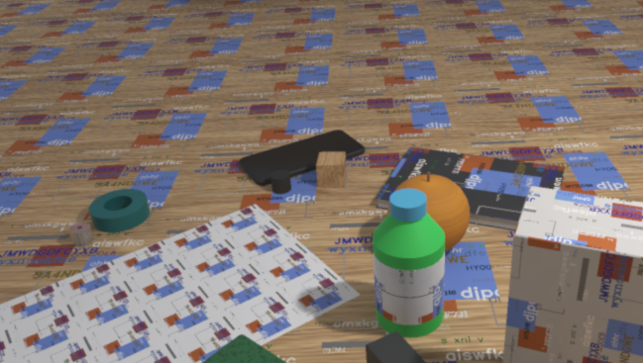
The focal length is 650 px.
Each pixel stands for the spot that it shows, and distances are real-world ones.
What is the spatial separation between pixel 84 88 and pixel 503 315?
85.4cm

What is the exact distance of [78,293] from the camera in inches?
25.85

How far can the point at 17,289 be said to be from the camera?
2.201ft

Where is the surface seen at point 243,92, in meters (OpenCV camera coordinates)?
(-0.128, -0.147, 1.081)

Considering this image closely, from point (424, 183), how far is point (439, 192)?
0.02 meters

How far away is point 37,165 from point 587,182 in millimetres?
715

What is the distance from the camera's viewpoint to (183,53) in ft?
4.18

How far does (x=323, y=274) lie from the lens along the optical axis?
2.135 feet

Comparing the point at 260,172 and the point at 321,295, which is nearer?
the point at 321,295

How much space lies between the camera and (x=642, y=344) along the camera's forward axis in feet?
1.33

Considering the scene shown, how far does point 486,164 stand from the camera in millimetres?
787

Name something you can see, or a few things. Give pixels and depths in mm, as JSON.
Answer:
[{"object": "block", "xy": [331, 169], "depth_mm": 782}, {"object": "gear", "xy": [81, 234], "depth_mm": 721}]

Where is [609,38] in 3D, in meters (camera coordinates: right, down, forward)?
(0.530, -0.264, 1.181)

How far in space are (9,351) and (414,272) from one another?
1.201 ft

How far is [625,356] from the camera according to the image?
1.367 ft

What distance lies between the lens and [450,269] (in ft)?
2.10
